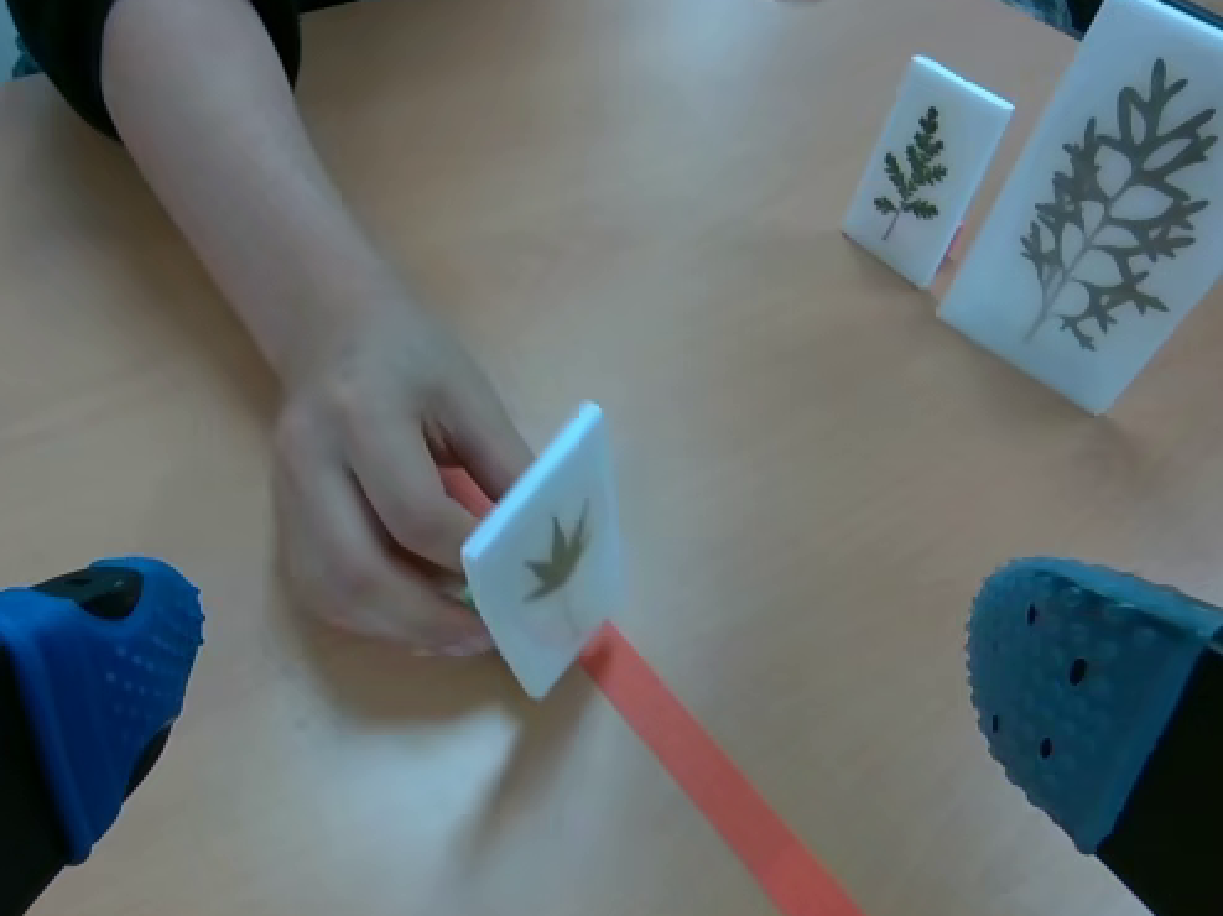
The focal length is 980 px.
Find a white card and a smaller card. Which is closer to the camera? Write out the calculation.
White card: at (1152, 172), depth ~ 36.9 cm
Smaller card: at (942, 134), depth ~ 43.9 cm
Depths: 36.9 < 43.9
Closer: white card
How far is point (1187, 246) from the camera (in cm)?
37.4
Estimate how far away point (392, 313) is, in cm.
33.6
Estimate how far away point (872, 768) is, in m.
0.316
